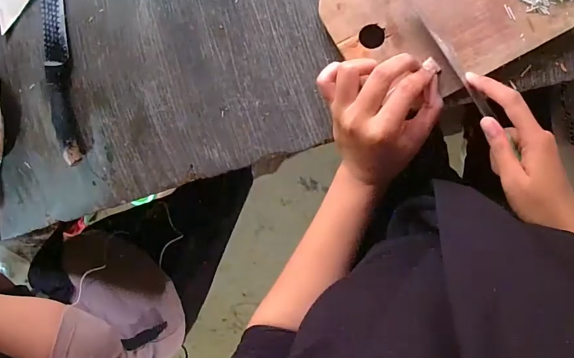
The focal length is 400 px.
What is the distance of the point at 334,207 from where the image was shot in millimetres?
375

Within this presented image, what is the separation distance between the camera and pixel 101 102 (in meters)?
0.418

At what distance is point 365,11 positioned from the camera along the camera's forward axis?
0.309m

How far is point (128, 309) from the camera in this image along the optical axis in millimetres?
636

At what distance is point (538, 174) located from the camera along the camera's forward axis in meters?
0.267

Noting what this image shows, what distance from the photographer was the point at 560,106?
599 mm

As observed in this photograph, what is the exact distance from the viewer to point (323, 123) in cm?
36.7

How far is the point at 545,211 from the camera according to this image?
26.1 centimetres

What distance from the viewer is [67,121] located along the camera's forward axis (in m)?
0.431
